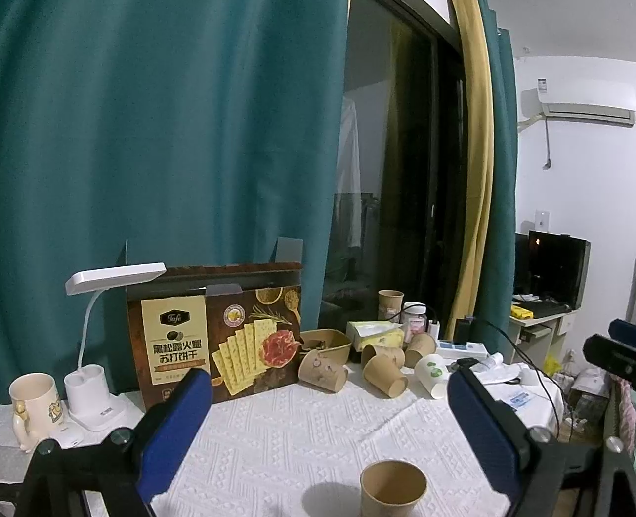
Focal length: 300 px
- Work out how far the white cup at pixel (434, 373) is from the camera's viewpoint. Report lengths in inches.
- 21.9 in
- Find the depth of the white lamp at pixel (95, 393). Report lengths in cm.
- 38.3 cm
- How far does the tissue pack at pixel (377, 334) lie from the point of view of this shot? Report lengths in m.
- 0.701 m
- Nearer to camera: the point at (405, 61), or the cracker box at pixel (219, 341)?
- the cracker box at pixel (219, 341)
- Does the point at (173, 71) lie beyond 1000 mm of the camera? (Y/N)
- N
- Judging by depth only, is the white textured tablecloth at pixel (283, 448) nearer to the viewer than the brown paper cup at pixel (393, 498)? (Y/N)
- N
